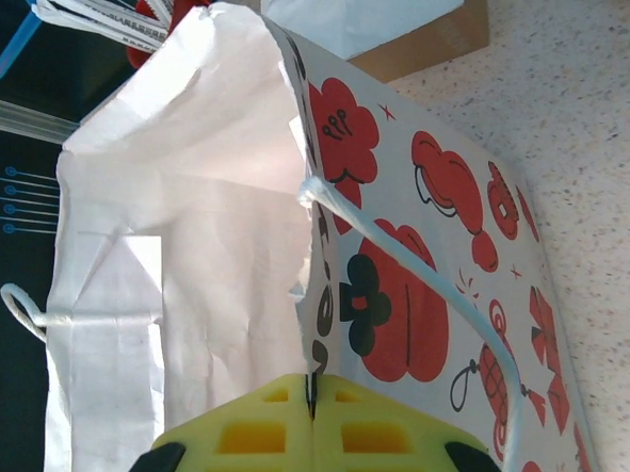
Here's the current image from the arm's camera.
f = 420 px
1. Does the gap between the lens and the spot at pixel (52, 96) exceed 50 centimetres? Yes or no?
yes
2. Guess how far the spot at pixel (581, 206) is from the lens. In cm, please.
28.0 centimetres
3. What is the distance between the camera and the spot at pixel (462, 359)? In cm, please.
14.2 centimetres
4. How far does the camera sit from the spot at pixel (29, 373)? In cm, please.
71.5 centimetres
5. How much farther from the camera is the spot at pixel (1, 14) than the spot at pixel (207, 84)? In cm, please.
43.5 centimetres
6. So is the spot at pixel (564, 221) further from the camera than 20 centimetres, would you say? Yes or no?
yes
